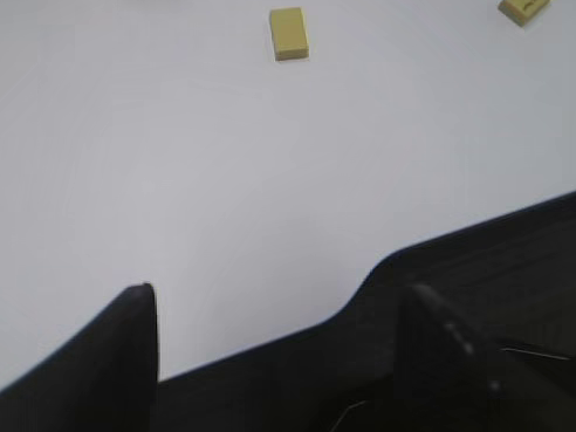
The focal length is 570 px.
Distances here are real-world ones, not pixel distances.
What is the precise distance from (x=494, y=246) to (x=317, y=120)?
0.835 metres

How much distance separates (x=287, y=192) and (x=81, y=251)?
12.4cm

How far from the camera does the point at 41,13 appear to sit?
1.225 feet

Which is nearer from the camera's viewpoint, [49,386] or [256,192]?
[49,386]

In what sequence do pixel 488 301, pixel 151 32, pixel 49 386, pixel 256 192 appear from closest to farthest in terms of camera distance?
pixel 49 386 < pixel 256 192 < pixel 151 32 < pixel 488 301

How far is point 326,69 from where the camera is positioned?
37.5cm

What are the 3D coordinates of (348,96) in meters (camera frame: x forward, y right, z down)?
(0.370, 0.039, -0.077)

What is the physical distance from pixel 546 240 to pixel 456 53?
83.3cm

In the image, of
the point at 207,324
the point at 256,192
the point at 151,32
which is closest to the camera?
the point at 207,324

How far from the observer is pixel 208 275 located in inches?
12.96

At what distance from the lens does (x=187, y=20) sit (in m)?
0.380

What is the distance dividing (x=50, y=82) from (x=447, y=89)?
0.840ft

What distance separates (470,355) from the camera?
9.2 centimetres

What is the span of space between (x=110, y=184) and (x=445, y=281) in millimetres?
848

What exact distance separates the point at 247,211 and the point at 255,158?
0.035 m

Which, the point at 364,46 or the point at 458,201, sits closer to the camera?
the point at 458,201

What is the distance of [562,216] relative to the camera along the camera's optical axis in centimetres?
113.2

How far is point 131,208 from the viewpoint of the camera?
13.29 inches

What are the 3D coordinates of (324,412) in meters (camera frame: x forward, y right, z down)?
(1.002, 0.061, 0.328)

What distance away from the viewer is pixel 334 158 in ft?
1.169

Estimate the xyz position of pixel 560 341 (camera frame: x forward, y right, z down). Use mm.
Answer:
(1059, 475, 217)

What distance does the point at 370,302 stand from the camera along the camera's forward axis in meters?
1.063

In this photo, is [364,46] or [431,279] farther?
[431,279]
